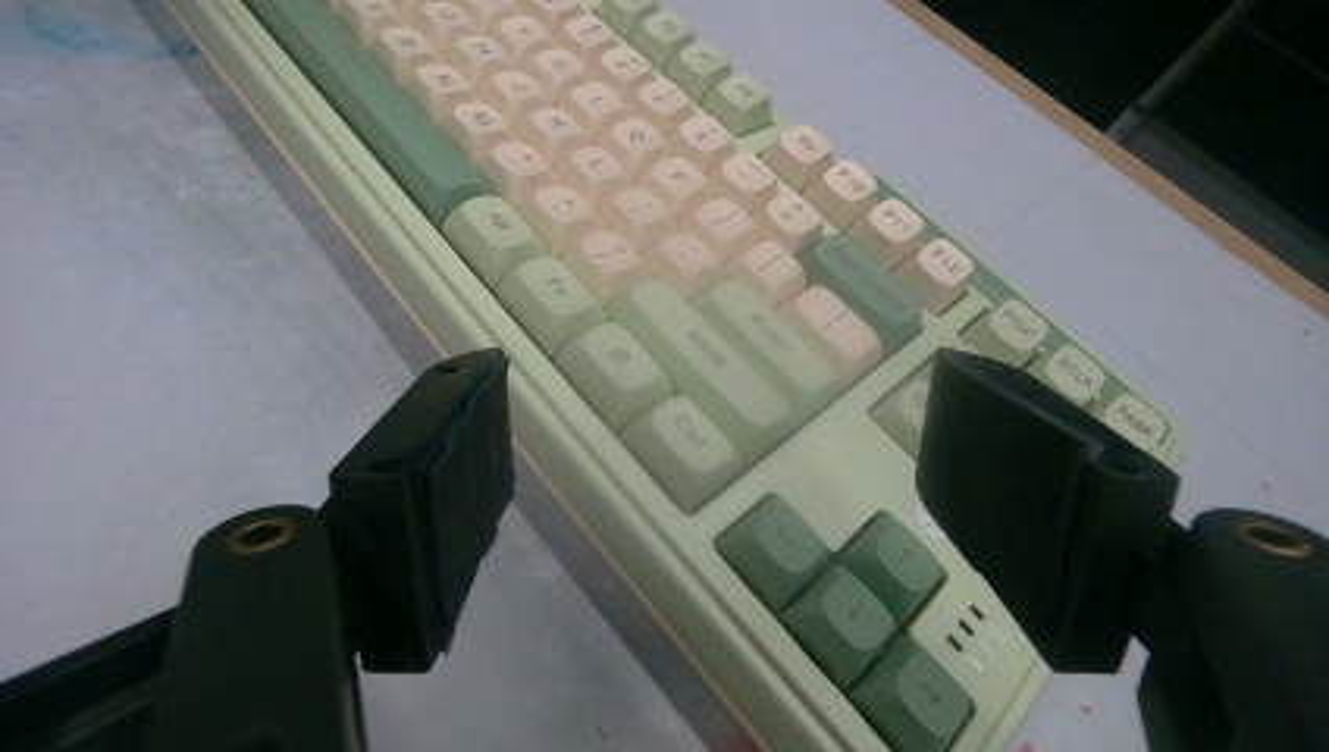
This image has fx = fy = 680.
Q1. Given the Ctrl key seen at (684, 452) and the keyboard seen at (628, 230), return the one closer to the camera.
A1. Ctrl key

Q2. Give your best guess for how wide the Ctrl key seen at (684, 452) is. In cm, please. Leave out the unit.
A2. 2.1

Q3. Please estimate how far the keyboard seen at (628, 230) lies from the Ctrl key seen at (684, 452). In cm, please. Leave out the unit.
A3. 6.7

